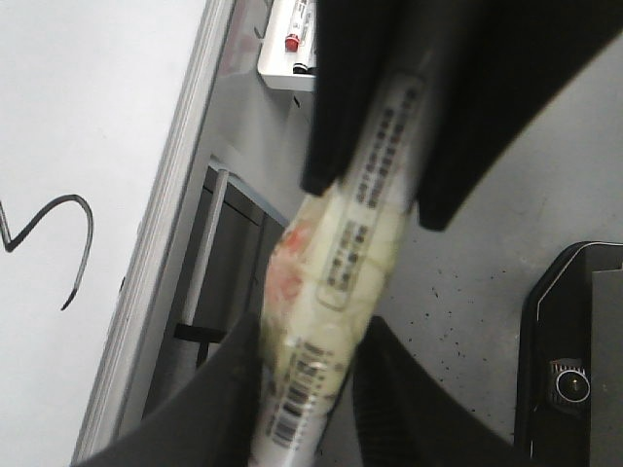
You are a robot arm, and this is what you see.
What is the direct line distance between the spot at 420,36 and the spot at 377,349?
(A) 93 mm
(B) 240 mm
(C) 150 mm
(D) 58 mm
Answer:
D
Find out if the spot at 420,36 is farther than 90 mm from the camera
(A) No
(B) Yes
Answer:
A
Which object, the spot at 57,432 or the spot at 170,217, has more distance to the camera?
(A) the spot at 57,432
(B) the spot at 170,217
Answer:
B
